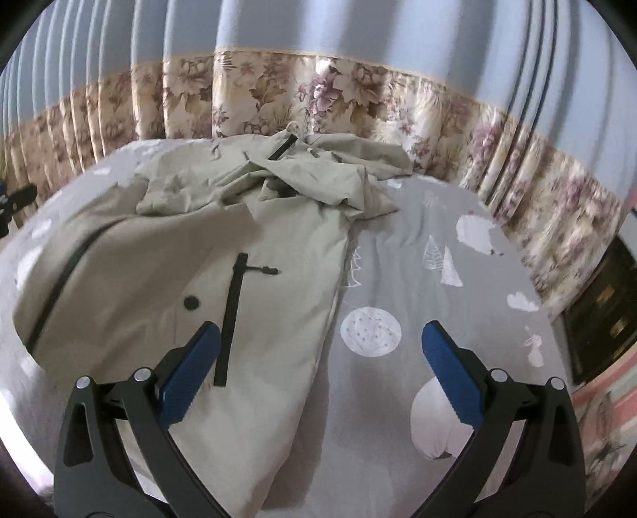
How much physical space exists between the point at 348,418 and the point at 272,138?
468mm

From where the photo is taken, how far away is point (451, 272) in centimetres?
29.4

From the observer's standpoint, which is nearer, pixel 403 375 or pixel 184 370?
pixel 184 370

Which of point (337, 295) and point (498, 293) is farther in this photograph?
point (498, 293)

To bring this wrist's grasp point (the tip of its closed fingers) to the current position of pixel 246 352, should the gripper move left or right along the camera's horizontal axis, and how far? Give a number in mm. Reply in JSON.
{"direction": "left", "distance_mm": 60}

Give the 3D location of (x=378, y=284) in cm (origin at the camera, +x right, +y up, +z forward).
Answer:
(6.5, -3.2, 26.1)

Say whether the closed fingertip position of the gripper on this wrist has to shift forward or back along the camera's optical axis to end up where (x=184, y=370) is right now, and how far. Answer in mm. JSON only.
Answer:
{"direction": "back", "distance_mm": 58}

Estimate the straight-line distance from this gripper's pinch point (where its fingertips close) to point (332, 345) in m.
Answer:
0.084

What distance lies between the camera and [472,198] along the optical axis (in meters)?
0.502

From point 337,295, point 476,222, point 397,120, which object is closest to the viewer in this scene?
point 337,295

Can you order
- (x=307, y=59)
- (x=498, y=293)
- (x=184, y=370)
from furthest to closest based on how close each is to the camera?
(x=307, y=59)
(x=498, y=293)
(x=184, y=370)

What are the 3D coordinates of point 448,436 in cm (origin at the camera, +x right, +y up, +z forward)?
(10.9, -15.3, 14.2)

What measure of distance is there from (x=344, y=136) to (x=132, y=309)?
17.53 inches

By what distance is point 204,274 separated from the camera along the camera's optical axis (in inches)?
9.08

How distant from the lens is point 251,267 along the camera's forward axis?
0.816 feet

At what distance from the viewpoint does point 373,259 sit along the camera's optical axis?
0.290 m

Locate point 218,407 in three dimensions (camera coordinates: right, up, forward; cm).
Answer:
(-7.3, -11.2, 14.3)

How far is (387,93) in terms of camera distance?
533 millimetres

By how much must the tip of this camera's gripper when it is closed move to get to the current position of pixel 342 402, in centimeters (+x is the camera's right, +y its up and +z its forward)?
(1.8, -7.8, 3.7)

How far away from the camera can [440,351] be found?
0.089 meters

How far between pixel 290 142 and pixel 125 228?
34.7cm

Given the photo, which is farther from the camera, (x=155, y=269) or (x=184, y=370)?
(x=155, y=269)

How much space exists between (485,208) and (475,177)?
12.2cm

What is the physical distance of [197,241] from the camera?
0.230 meters

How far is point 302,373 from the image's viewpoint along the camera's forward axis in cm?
17.3

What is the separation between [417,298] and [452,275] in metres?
0.079

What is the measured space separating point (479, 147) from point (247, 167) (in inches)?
22.38
